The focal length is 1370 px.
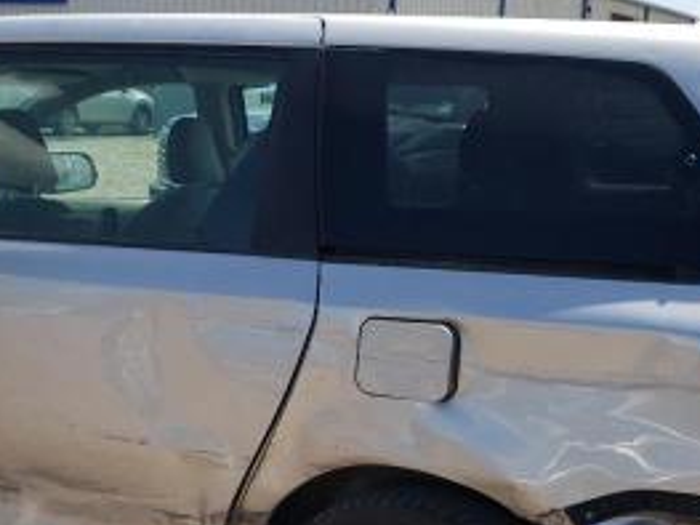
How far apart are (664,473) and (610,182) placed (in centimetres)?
62

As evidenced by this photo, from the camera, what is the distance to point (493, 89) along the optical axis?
10.1 ft

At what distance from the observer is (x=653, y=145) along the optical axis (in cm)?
293

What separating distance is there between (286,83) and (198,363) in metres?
0.70

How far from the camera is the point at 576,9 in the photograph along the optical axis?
46.9 m

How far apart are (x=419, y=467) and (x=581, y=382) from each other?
389 millimetres

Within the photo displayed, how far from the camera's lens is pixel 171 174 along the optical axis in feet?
11.2

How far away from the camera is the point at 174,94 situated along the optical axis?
347 centimetres

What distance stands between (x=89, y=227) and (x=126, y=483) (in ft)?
2.13

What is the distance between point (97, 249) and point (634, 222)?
1.29 metres

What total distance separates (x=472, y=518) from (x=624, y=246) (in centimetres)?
65

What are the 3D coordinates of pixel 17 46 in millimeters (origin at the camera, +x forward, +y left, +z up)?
(3663, 892, 578)

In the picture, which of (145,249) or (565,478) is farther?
(145,249)

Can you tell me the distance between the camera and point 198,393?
10.4 ft

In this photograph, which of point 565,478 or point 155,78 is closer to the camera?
point 565,478

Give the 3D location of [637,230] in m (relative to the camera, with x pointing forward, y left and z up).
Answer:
(2.87, -0.58, 0.06)

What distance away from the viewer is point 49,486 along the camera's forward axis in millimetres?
3383

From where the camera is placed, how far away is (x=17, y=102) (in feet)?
11.9

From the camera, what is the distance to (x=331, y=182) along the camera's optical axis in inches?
125

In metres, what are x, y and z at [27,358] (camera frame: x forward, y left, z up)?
(3.35, 0.80, -0.24)

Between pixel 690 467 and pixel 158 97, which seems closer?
pixel 690 467
